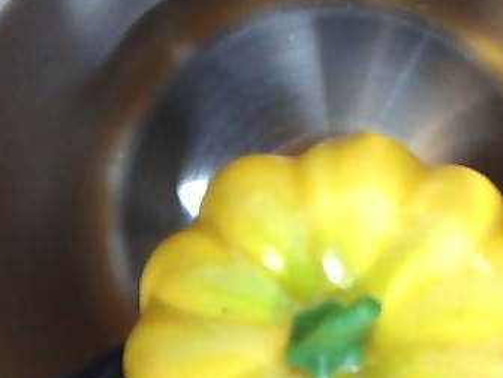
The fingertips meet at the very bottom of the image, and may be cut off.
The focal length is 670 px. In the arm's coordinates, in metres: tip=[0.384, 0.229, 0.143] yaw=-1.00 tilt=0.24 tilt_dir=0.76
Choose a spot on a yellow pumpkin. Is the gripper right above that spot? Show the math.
Yellow pumpkin: pixel (339, 357)
Going straight down, the gripper lands at: (340, 365)
Error right in the image ~ 0.001 m
Error up in the image ~ 0.010 m
Image right, in the arm's axes = (cos(yaw), sin(yaw)) = (cos(-1.00), sin(-1.00)) = (0.540, -0.841)
Image up, in the arm's axes = (-sin(yaw), cos(yaw)) = (0.841, 0.540)
Move = error right * image right + error up * image up = 0.001 * (0.540, -0.841) + 0.010 * (0.841, 0.540) = (0.009, 0.005) m
New position = tip + move = (0.384, 0.229) + (0.009, 0.005) = (0.393, 0.234) m
Distance to move = sqrt(0.009**2 + 0.005**2) = 0.010 m
Lined up (within 0.02 m)? 0.010 < 0.02, so yes
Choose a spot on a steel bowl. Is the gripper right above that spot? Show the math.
Steel bowl: pixel (26, 144)
Going straight down, the gripper lands at: (340, 365)
Error right in the image ~ -0.067 m
Error up in the image ~ 0.038 m
Image right, in the arm's axes = (cos(yaw), sin(yaw)) = (cos(-1.00), sin(-1.00)) = (0.540, -0.841)
Image up, in the arm's axes = (-sin(yaw), cos(yaw)) = (0.841, 0.540)
Move = error right * image right + error up * image up = -0.067 * (0.540, -0.841) + 0.038 * (0.841, 0.540) = (-0.004, 0.077) m
New position = tip + move = (0.384, 0.229) + (-0.004, 0.077) = (0.380, 0.306) m
Distance to move = sqrt((-0.004)**2 + 0.077**2) = 0.077 m
Lined up (within 0.02 m)? 0.077 >= 0.02, so no
